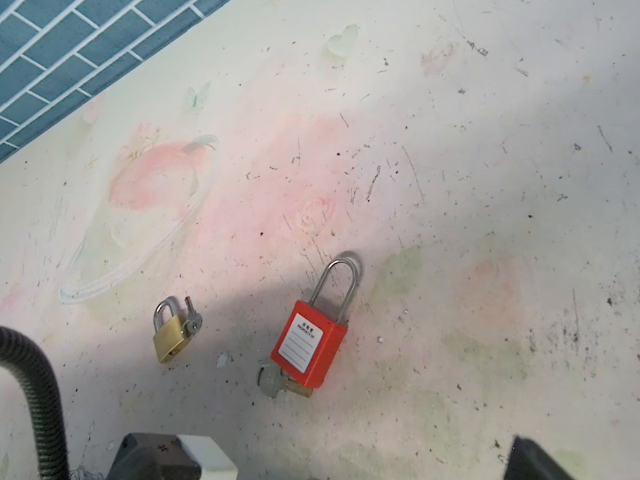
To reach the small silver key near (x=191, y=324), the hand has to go left.
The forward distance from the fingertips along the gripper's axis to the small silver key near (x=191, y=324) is 9.8 inches.
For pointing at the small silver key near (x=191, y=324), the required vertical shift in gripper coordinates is down.
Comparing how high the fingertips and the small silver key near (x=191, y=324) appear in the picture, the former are lower.
